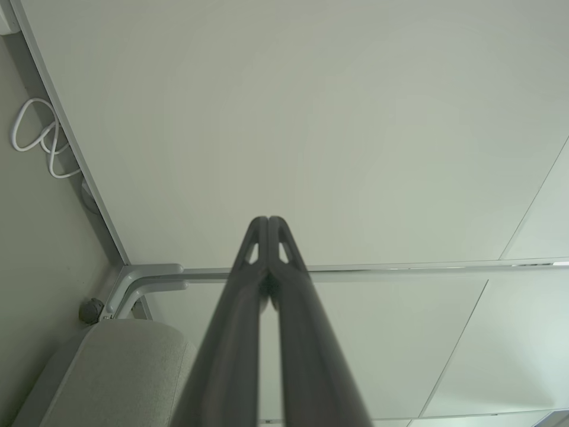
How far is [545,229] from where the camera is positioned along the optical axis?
868 mm

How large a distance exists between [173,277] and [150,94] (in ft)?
1.95

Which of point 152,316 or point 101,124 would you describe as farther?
point 152,316

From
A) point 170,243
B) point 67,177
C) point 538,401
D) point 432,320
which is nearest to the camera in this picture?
point 67,177

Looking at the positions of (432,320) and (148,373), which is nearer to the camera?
(148,373)

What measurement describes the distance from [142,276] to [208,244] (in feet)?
0.86

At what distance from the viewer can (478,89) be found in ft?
2.04

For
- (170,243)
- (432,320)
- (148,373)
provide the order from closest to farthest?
(148,373) → (170,243) → (432,320)

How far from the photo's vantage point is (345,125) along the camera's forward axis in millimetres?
662

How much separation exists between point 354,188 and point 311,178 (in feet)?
0.39

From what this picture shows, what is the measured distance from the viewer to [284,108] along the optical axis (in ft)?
2.08

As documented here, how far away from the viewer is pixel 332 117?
649mm

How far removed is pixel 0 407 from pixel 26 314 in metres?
0.18

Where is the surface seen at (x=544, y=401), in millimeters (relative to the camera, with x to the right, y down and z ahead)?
(1366, 989, 1490)

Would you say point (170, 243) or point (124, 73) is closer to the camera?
point (124, 73)

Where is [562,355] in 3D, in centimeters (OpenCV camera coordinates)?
(119.2, 61.1, 122.2)

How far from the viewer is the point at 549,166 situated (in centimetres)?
73.6

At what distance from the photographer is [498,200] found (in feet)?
2.60

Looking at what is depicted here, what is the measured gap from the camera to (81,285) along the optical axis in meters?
0.78

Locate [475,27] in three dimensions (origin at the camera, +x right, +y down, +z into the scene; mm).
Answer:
(378, -367, 552)

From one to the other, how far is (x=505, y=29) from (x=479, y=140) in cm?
23.7

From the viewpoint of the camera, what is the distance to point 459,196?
78.3 centimetres

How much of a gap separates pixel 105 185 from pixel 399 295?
94.9cm
